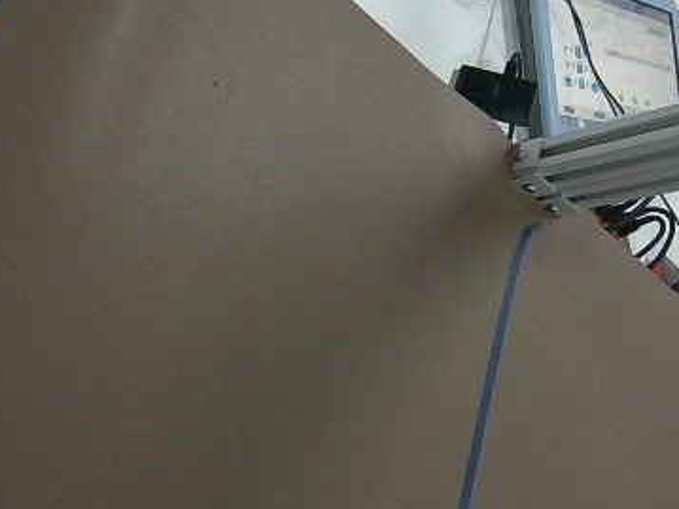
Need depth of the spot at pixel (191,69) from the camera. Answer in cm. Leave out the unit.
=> 48.5
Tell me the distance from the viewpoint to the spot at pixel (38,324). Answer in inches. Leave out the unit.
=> 16.2
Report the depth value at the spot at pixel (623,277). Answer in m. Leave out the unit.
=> 0.757
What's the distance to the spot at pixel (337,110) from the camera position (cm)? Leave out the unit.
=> 55.4
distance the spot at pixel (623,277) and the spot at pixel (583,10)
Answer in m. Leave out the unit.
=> 0.322
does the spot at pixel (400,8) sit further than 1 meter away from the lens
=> No
